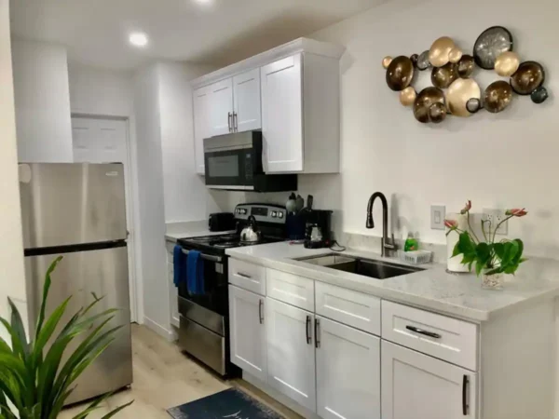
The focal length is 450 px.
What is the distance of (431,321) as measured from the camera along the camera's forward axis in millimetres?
1769

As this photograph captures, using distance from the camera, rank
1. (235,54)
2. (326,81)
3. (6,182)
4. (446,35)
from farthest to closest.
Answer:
1. (235,54)
2. (326,81)
3. (446,35)
4. (6,182)

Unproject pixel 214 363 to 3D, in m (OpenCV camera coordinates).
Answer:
(-0.46, 1.10, 3.21)

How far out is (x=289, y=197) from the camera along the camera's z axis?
132 inches

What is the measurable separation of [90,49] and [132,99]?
815mm

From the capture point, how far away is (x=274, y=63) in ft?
9.84

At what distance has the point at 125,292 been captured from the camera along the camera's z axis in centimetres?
302

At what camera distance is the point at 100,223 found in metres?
2.88

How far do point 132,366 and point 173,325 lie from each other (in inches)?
24.6

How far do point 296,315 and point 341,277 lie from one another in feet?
1.46

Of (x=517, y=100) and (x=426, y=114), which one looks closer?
(x=517, y=100)

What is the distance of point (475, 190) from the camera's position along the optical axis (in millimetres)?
2264

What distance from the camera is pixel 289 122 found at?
115 inches

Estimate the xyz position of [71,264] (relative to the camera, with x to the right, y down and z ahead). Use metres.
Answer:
(-1.30, 0.34, 2.80)

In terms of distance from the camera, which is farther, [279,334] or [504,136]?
[279,334]

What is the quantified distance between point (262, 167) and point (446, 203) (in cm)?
133

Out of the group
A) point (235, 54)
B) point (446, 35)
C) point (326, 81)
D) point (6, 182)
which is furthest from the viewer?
point (235, 54)

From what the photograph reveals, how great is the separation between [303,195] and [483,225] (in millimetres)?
1423

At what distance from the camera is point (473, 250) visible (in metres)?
1.89

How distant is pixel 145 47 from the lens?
344 centimetres

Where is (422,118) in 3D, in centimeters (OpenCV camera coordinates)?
(78, -50, 246)

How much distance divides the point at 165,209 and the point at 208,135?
0.75 m

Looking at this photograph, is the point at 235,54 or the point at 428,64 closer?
the point at 428,64
